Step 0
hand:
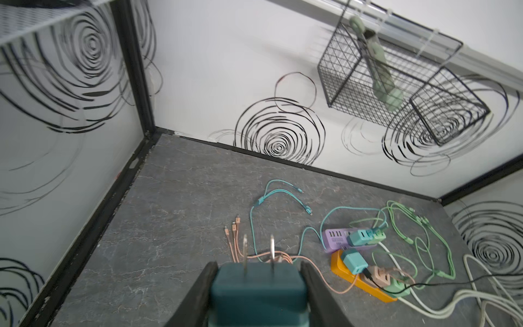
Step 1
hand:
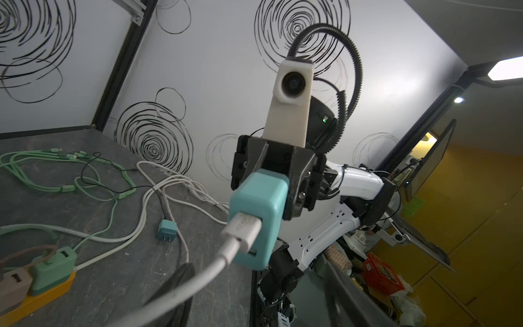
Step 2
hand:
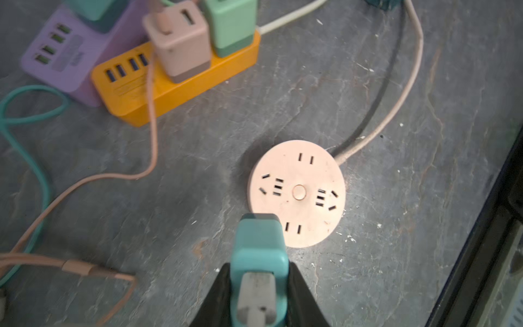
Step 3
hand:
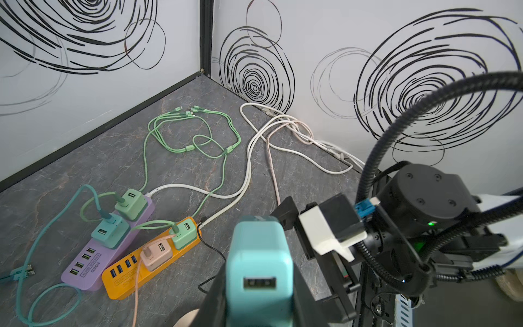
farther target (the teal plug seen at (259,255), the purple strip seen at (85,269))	The purple strip.
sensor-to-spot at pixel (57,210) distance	34.9 cm.
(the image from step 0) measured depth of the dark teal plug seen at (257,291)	7.2 cm.
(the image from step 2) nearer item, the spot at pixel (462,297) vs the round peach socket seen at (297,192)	The round peach socket seen at (297,192).
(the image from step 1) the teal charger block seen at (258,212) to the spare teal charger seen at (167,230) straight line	47.3 cm.
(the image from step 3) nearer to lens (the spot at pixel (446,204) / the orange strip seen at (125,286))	The spot at pixel (446,204).
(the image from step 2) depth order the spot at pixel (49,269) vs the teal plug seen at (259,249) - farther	The spot at pixel (49,269).
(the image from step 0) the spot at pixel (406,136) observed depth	59.5 cm.
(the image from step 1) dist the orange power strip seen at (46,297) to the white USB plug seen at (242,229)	38.1 cm.
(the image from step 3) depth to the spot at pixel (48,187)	36.6 cm.
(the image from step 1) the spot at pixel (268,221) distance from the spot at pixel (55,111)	78.4 cm.
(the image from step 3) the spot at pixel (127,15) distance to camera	41.9 cm.
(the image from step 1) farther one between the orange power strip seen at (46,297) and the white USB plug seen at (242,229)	The orange power strip.
